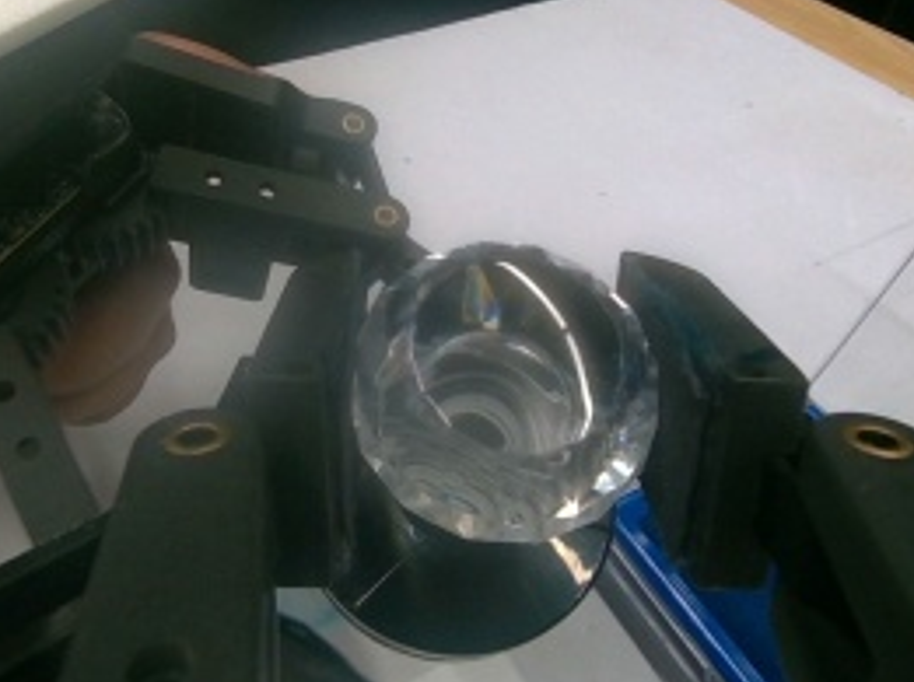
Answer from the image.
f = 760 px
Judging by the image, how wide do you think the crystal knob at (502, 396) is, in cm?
3.4 centimetres.

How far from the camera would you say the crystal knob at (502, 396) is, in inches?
3.5 inches.

